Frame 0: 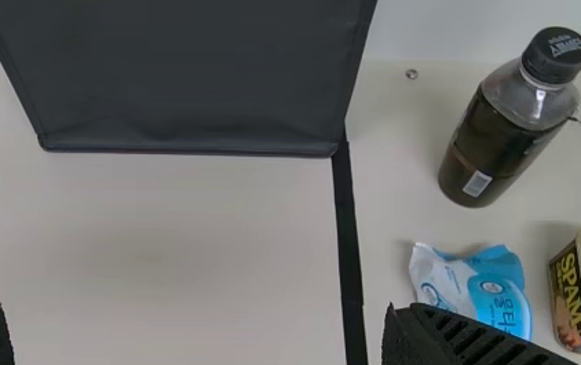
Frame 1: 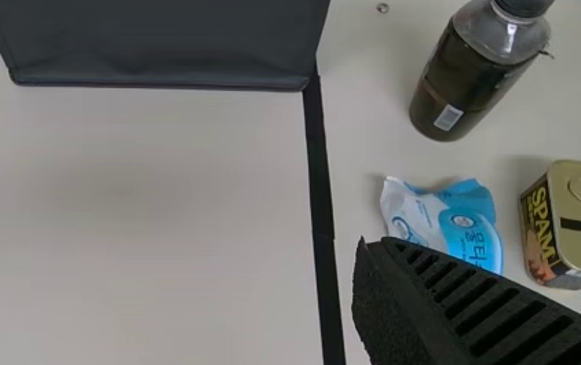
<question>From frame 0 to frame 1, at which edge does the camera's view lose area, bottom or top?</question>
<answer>top</answer>
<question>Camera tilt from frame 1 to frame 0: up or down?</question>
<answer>up</answer>
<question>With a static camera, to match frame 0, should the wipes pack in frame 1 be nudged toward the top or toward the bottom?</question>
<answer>toward the bottom</answer>
